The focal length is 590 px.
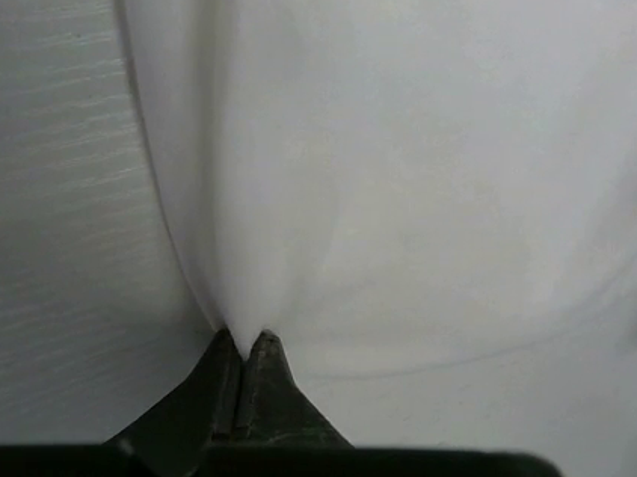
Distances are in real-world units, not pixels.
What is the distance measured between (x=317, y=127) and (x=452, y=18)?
0.043 m

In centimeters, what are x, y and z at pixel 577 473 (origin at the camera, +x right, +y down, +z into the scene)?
(13.6, 12.4, 31.3)

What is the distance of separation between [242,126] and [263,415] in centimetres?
6.3

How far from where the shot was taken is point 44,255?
115mm

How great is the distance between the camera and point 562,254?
21.2cm

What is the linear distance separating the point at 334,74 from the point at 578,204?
0.113 metres

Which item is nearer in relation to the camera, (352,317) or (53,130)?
(53,130)

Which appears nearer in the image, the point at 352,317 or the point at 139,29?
the point at 139,29

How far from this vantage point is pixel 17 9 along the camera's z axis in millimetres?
97

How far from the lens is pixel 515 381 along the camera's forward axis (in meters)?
0.236

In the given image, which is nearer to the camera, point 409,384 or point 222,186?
point 222,186

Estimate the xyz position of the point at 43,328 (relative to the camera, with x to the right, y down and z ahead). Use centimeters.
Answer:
(-5.9, 1.9, 12.1)

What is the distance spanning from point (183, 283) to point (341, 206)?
4.5cm

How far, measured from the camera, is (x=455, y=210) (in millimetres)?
177

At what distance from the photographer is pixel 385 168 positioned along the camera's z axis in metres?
0.156

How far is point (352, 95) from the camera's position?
0.140 metres

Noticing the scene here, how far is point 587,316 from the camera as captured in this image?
24.1 centimetres

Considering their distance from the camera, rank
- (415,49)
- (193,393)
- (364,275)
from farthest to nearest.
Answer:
(364,275)
(415,49)
(193,393)

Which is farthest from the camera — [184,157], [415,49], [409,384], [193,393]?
[409,384]

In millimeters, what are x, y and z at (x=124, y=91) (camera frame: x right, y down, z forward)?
(-37, -28, 111)

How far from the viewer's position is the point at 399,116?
0.151 meters

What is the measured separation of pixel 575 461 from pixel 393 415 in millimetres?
156

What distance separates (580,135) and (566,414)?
0.469 feet
